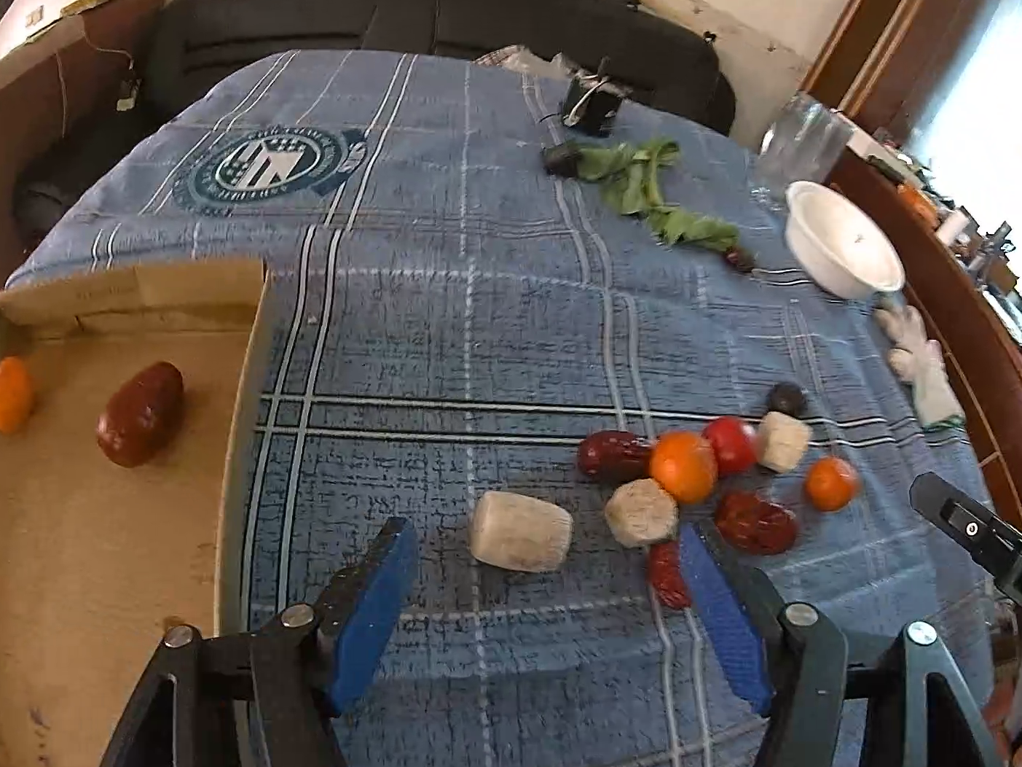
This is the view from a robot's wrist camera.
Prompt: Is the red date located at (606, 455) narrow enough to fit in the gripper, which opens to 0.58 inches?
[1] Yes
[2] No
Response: 2

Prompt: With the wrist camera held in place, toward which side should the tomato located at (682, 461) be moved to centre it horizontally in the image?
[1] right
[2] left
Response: 2

